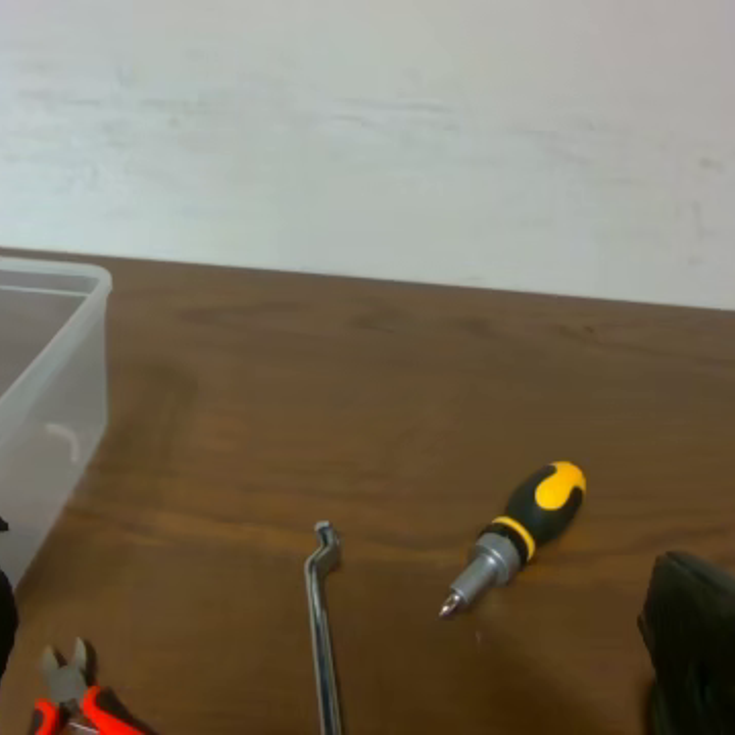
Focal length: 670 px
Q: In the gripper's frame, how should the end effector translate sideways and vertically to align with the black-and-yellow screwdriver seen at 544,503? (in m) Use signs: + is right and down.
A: 0.11, 0.13
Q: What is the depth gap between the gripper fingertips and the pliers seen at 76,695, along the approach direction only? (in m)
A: 0.10
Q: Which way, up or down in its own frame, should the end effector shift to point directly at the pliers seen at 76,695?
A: down
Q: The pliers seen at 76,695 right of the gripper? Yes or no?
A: no
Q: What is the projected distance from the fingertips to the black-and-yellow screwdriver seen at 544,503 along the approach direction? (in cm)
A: 20
